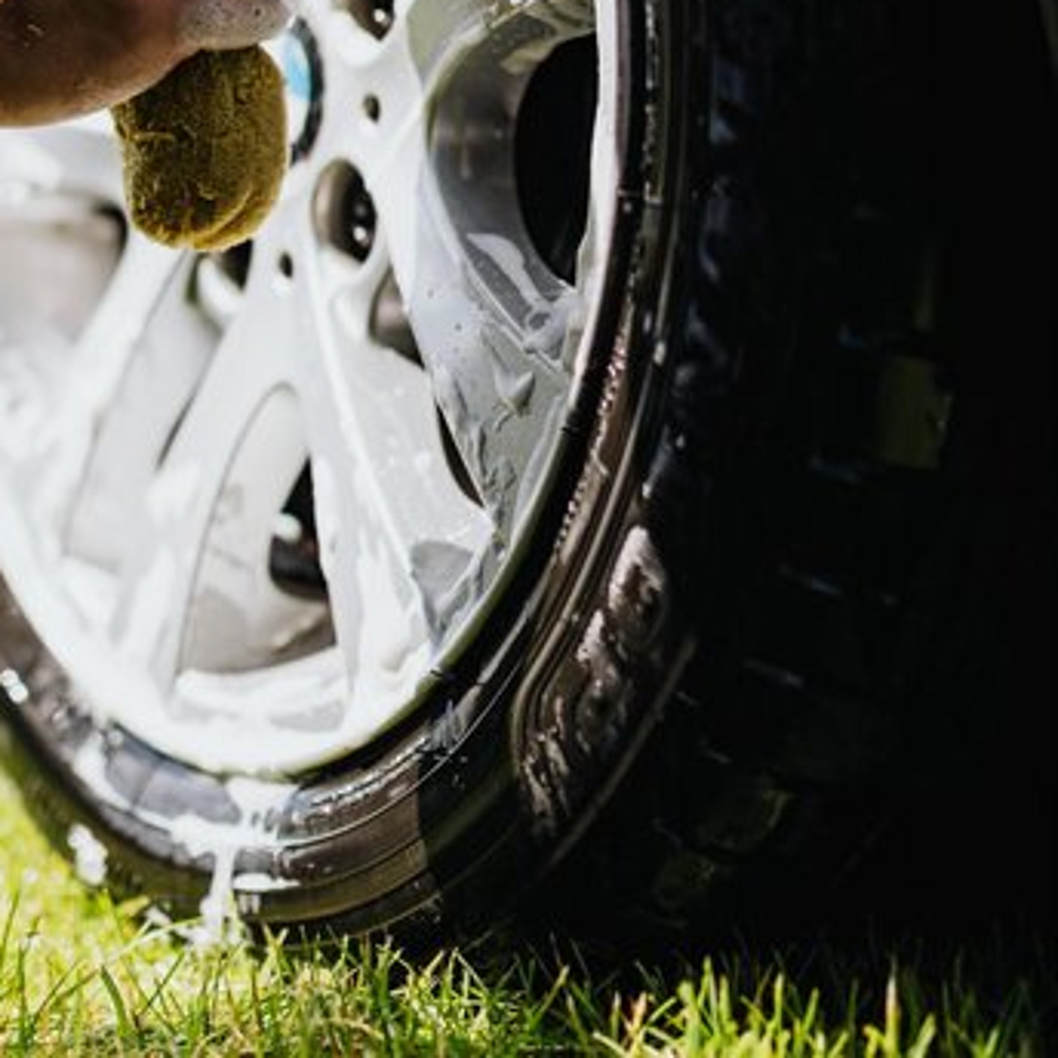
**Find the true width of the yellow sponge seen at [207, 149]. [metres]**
About 0.07 meters.

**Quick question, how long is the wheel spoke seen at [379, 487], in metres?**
About 0.18 meters.

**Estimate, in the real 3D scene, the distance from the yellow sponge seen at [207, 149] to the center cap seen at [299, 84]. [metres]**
About 0.20 meters.

